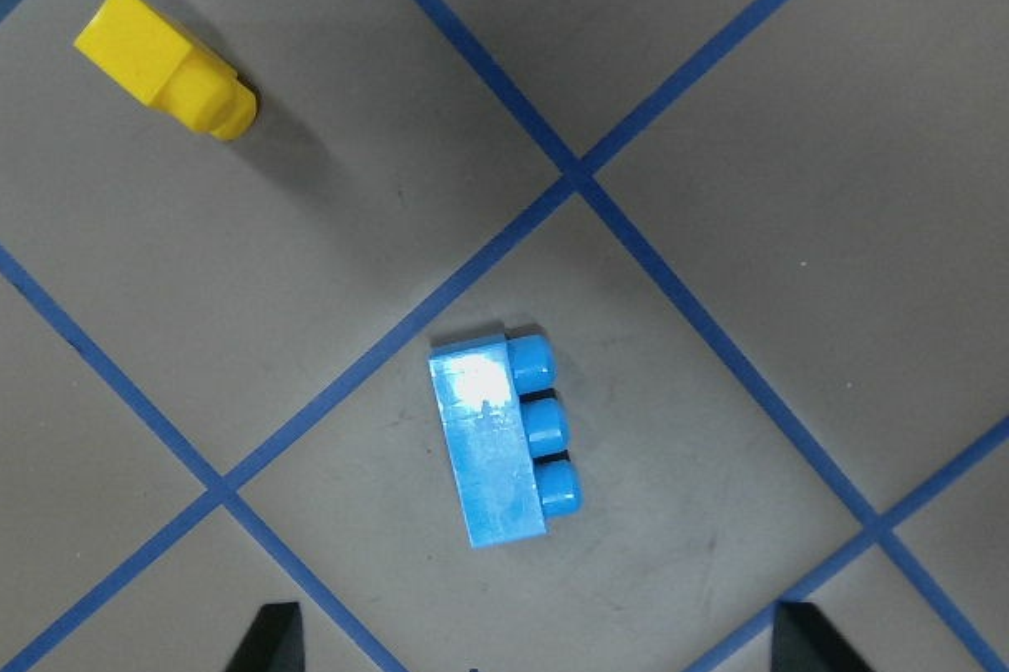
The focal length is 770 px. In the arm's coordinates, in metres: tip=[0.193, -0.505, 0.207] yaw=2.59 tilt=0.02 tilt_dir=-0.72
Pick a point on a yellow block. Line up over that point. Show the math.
Yellow block: at (143, 52)
Where the gripper would land: (520, 419)
Offset right in the picture ≈ -0.147 m
Offset up in the picture ≈ 0.159 m
Picture right, in the arm's axes = (cos(yaw), sin(yaw)) = (cos(2.59), sin(2.59)) = (-0.852, 0.524)
Picture up, in the arm's axes = (-sin(yaw), cos(yaw)) = (-0.524, -0.852)
Move = offset right · picture right + offset up · picture up = -0.147 · (-0.852, 0.524) + 0.159 · (-0.524, -0.852) = (0.042, -0.212) m
Goal = tip + move = (0.193, -0.505) + (0.042, -0.212) = (0.235, -0.717) m
Distance to move = √(0.042² + (-0.212)²) = 0.216 m
Already lined up (within 0.02 m)? 0.216 ≥ 0.02, so no
